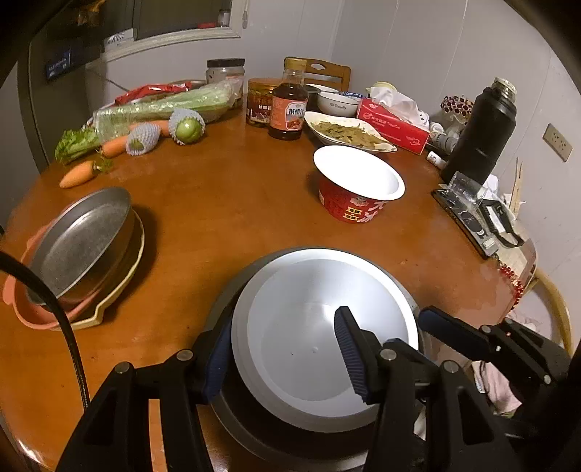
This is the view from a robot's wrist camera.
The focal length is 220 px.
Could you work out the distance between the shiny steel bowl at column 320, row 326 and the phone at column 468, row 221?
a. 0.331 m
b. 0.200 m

a. 0.331 m

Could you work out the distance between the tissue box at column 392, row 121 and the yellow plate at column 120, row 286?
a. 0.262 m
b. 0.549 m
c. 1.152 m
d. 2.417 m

b. 0.549 m

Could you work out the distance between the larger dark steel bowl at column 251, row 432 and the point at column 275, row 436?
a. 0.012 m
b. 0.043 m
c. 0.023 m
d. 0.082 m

a. 0.012 m

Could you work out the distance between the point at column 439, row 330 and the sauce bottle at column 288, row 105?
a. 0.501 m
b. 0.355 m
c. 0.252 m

b. 0.355 m

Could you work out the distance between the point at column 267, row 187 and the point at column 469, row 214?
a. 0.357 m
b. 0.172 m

a. 0.357 m

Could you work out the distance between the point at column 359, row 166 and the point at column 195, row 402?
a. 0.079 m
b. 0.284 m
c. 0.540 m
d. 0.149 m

b. 0.284 m

